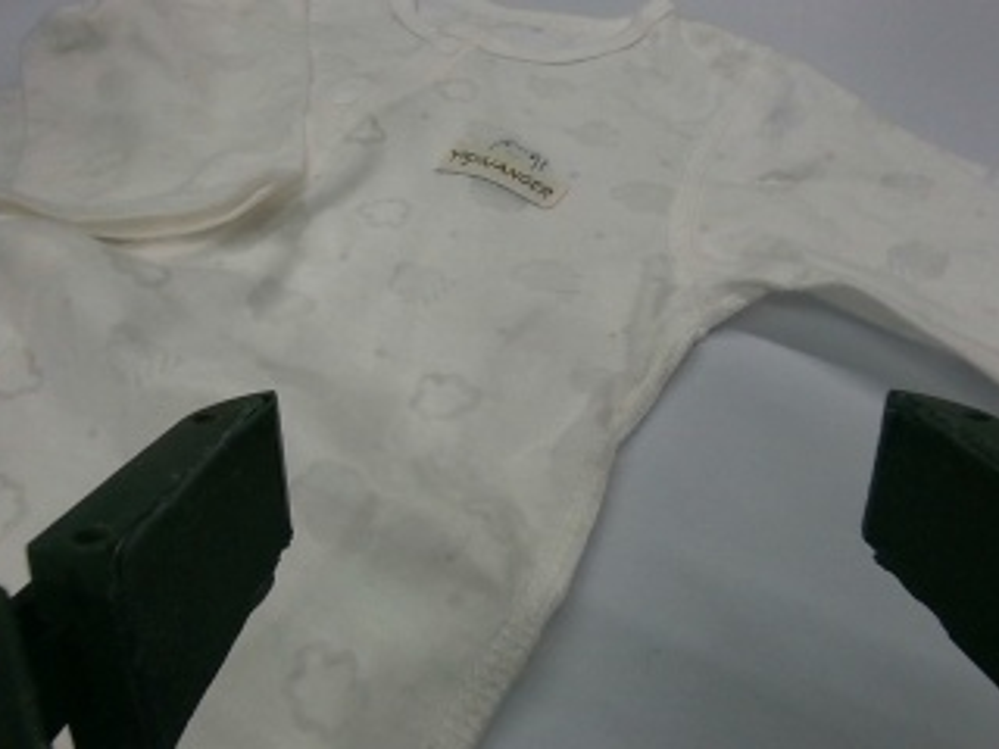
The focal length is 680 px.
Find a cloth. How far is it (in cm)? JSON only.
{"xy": [176, 232], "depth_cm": 18.3}
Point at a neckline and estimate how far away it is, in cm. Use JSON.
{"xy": [604, 35], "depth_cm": 26.2}
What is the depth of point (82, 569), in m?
0.06
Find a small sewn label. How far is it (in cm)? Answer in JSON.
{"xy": [488, 157], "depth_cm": 20.9}
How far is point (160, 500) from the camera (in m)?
0.07
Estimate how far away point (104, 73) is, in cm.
23.2
